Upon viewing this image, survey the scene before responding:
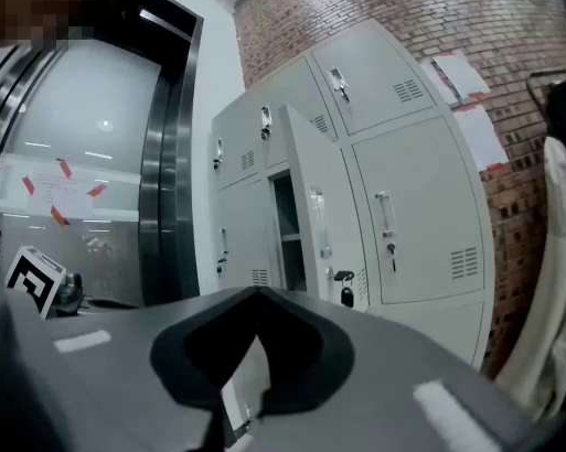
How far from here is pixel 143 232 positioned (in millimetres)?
612

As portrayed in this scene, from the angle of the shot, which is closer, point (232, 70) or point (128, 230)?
point (128, 230)

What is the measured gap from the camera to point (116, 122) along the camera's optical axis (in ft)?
1.667

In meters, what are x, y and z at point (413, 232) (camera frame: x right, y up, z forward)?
(0.299, -0.021, 0.340)

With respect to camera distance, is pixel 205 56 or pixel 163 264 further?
pixel 205 56

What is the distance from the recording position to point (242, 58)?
1169 mm

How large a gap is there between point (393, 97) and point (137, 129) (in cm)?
112.4

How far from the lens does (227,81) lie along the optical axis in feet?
3.229

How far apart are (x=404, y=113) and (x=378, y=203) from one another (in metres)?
0.249

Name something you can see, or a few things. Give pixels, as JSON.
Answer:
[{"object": "door", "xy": [323, 223]}]

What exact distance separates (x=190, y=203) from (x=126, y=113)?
27.12 inches

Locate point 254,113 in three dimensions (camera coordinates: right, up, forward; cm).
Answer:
(-11.1, 46.5, 58.5)

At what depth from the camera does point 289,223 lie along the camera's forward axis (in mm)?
571

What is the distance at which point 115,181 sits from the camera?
20.60 inches

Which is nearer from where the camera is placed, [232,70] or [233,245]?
[233,245]

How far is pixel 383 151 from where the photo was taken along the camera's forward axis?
1.200 feet

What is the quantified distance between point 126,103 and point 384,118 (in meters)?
1.223

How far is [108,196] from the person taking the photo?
19.71 inches
